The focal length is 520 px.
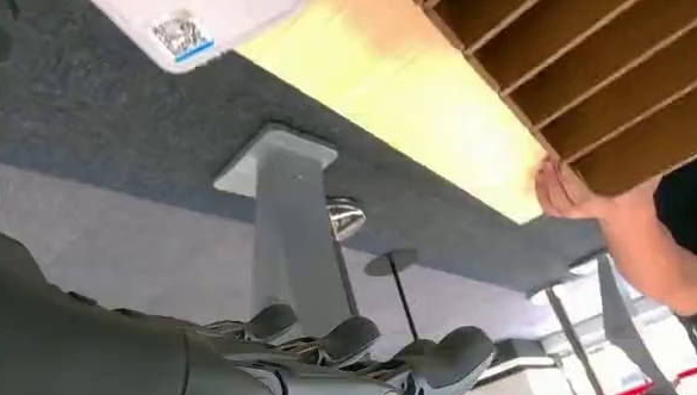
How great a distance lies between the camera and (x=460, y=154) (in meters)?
0.453

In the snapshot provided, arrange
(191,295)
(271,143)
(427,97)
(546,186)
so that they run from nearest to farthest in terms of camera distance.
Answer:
1. (427,97)
2. (546,186)
3. (271,143)
4. (191,295)

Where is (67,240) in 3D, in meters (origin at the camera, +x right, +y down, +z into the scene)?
(-0.949, 0.145, 1.709)

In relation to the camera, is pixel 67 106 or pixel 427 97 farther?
pixel 67 106

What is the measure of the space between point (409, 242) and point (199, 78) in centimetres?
147.7

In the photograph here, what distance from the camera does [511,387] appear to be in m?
5.022

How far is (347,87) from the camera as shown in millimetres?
343

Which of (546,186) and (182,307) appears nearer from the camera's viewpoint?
(546,186)

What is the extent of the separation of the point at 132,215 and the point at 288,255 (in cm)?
64.9

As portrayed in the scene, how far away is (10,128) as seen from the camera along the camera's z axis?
1242 mm

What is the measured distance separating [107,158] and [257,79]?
0.487 meters

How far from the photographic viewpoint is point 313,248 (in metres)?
1.466

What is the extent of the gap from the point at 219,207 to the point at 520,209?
136.4cm

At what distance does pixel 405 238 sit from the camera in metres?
2.430

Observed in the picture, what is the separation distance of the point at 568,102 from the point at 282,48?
159 mm

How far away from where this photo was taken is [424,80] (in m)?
0.360

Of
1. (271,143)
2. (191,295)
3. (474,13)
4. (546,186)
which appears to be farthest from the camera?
(191,295)

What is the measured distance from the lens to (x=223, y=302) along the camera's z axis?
2514 millimetres

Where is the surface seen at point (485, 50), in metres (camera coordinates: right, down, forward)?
(0.060, -0.064, 0.231)

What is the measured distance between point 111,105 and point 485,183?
1.071 meters

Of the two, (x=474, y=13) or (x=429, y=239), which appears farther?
(x=429, y=239)

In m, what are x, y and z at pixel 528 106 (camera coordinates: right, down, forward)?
(0.081, -0.041, 0.235)

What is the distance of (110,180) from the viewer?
59.71 inches
